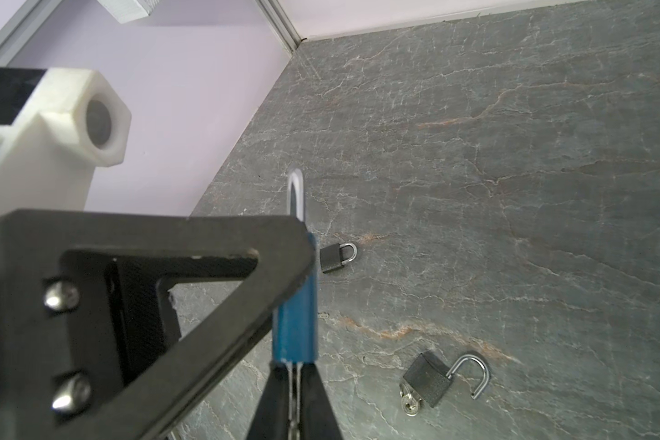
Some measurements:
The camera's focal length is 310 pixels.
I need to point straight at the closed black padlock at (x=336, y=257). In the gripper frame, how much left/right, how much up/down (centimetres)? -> To line the gripper up with the closed black padlock at (x=336, y=257) in its own frame, it should move 6.0 cm to the right and 14.7 cm down.
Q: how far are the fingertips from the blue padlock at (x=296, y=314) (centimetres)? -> The blue padlock at (x=296, y=314) is 2.2 cm away.
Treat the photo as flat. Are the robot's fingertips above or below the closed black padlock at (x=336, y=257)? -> In the photo, the robot's fingertips are below the closed black padlock at (x=336, y=257).
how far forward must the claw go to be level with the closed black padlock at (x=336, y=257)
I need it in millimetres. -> The closed black padlock at (x=336, y=257) is 261 mm ahead.
